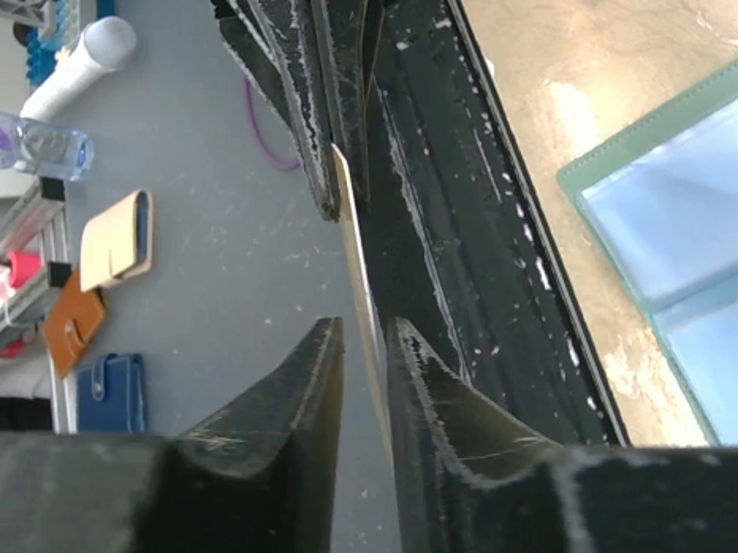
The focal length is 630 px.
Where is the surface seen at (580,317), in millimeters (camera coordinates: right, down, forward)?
(106, 21, 313)

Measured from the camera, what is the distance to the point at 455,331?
0.353 m

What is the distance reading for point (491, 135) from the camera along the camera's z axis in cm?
35.0

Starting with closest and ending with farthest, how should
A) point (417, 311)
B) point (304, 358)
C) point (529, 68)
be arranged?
point (304, 358) → point (529, 68) → point (417, 311)

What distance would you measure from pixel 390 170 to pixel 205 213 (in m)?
0.199

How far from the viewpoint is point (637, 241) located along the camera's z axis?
27.1 cm

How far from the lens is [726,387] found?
26.1 cm

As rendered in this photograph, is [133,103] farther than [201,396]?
Yes

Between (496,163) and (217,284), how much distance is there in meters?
0.257

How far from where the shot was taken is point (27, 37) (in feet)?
2.294

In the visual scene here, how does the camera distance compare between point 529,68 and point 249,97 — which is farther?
point 249,97

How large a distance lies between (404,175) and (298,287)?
11.5 centimetres

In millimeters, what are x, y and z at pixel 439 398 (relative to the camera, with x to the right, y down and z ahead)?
(10, 18, 94)

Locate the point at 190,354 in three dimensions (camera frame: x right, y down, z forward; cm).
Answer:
(-14.9, 6.4, 52.1)

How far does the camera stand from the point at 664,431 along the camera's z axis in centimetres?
28.4

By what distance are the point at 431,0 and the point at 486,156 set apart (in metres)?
0.112

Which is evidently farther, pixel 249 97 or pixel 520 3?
pixel 249 97

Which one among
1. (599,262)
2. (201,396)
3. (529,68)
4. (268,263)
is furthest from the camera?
(201,396)

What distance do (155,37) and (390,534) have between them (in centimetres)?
49.8

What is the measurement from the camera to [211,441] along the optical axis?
0.245ft

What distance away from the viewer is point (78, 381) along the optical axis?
61.6 cm

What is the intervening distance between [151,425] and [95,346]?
129 millimetres

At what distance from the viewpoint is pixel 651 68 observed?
0.970 ft
